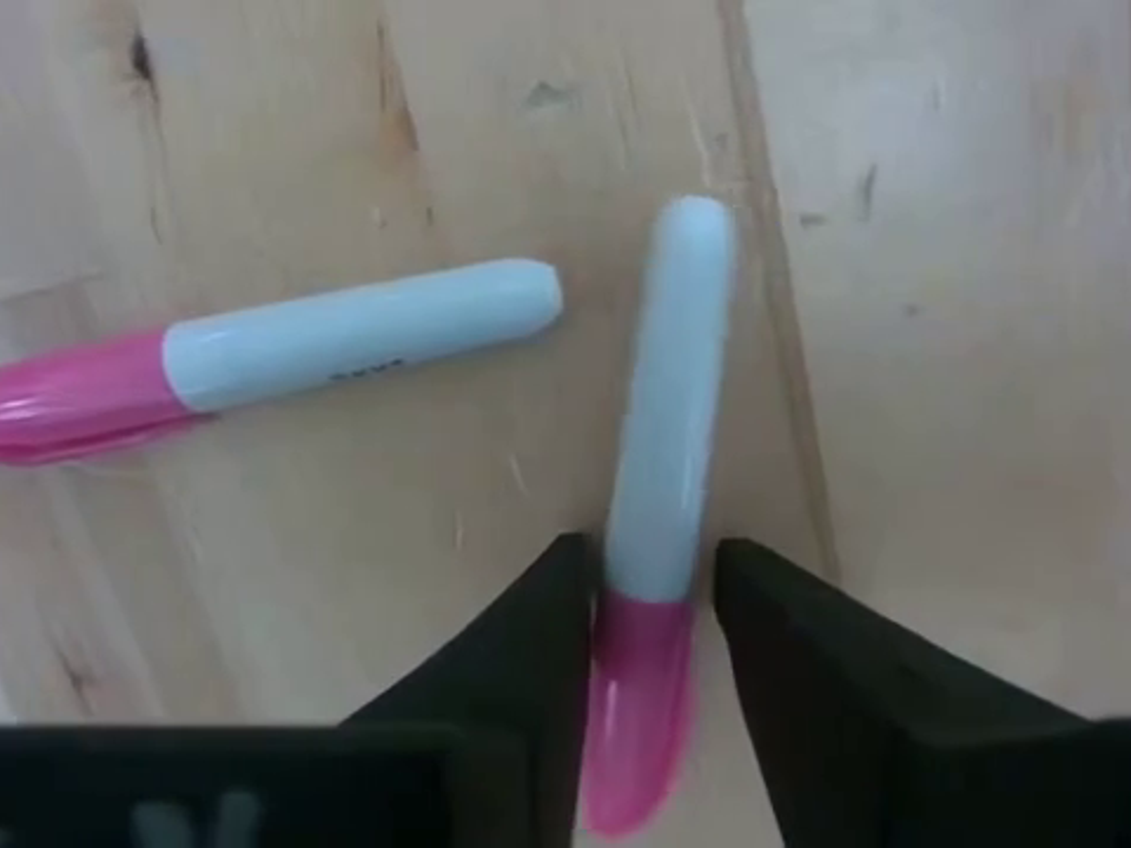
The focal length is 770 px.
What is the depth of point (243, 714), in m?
0.104
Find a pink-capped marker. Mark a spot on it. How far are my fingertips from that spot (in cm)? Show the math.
Where the fingertips would meet: at (659, 557), depth ≈ 10.9 cm
Pink-capped marker: at (81, 401), depth ≈ 8.9 cm
Ahead = object depth − fingertip depth = 8.9 − 10.9 = -2.0 cm
Right of the fingertips ≈ -7.0 cm
Down from the fingertips ≈ -2.2 cm
Straight-line distance = √(ahead² + right² + down²) = √((-2.0)² + (-7.0)² + (-2.2)²) = 7.6 cm
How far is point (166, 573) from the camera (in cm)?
9.9
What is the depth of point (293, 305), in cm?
8.8
